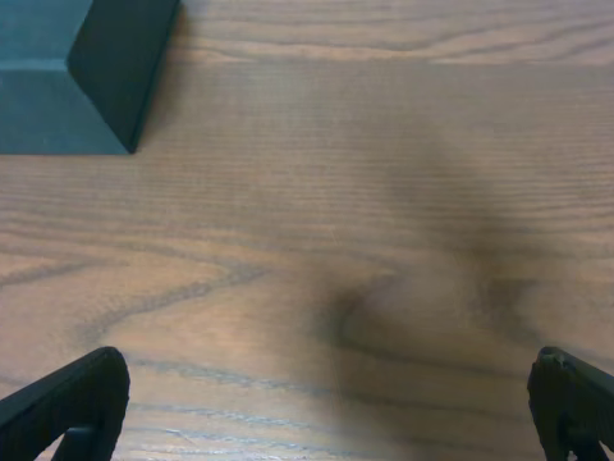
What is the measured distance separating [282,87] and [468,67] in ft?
0.483

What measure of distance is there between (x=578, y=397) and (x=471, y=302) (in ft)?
0.540

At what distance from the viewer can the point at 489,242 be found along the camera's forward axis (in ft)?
0.821

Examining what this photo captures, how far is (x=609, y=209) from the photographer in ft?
0.833

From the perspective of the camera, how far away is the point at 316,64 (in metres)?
0.331

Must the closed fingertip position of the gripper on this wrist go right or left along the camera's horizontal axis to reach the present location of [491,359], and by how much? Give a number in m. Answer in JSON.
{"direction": "right", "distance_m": 0.096}

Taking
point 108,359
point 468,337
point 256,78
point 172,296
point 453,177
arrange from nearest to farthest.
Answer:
point 108,359 → point 468,337 → point 172,296 → point 453,177 → point 256,78

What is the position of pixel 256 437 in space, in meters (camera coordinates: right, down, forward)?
(-0.026, 0.106, 0.213)

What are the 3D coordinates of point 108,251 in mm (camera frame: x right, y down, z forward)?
(-126, 13, 269)

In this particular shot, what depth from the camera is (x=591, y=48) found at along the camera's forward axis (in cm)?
31.8

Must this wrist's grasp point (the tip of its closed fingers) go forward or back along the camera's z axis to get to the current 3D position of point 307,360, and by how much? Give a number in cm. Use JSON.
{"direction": "forward", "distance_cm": 13.3}

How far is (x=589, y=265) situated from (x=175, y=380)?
24.7cm

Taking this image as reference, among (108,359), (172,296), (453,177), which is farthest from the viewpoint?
(453,177)

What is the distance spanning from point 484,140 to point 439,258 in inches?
3.88

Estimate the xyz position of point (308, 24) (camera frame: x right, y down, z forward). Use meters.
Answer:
(0.002, -0.175, 0.353)

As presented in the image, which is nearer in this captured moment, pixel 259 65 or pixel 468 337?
pixel 468 337

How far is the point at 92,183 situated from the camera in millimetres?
294

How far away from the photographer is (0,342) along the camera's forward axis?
24.7 centimetres

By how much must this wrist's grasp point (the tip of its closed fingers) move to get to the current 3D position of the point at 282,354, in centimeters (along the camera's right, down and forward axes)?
(-1.8, 3.4, 13.6)

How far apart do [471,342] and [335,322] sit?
0.249 ft

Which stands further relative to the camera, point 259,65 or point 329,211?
point 259,65

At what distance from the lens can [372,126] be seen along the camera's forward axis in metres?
0.298

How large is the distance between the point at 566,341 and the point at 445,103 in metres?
0.180

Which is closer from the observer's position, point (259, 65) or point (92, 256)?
point (92, 256)

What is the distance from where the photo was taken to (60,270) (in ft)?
0.870

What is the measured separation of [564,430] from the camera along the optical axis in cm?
8.1

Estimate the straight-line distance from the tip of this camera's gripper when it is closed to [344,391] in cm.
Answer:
13.6
